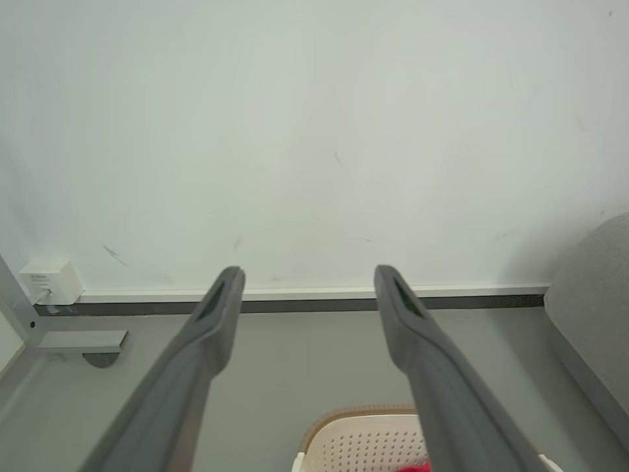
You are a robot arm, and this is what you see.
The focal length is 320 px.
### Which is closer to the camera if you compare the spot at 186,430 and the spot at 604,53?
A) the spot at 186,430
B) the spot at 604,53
A

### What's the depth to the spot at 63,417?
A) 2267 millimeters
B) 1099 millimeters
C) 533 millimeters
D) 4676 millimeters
C

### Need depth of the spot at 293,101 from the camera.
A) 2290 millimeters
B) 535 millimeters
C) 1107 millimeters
B

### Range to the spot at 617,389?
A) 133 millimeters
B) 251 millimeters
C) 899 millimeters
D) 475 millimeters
D

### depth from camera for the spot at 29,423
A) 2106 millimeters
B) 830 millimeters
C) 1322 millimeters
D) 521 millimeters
D

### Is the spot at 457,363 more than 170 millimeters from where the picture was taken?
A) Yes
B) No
B

